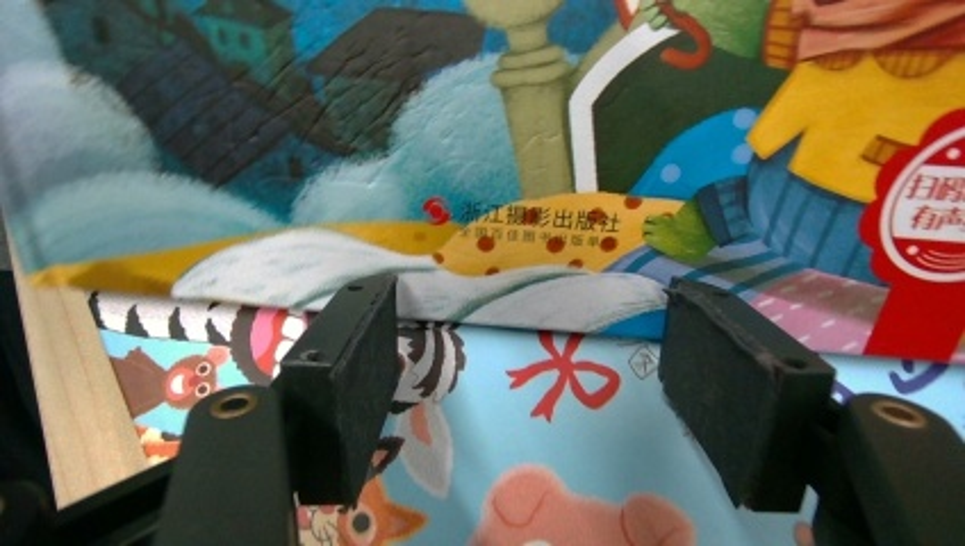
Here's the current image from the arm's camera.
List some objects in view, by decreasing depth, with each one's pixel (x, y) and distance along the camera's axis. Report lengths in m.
1. colorful picture book: [492, 435]; 0.102 m
2. colorful picture book: [551, 164]; 0.101 m

